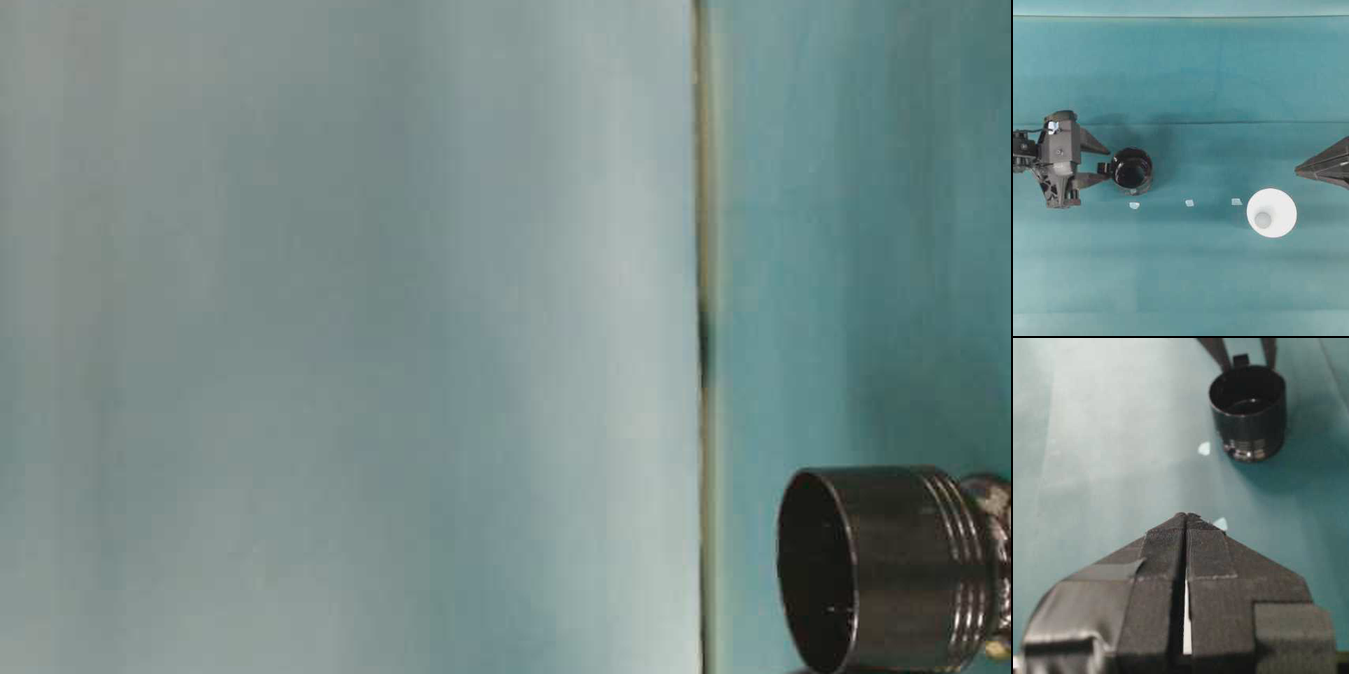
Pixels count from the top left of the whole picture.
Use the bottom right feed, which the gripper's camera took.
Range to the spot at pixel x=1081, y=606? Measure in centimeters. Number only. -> 7.7
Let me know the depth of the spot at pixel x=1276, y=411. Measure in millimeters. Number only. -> 392
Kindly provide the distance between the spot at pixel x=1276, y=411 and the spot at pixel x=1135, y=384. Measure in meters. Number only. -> 0.235
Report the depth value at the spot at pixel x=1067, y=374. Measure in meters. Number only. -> 0.614
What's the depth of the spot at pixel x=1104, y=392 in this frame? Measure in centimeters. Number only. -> 57.2
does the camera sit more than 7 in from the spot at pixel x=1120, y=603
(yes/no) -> No
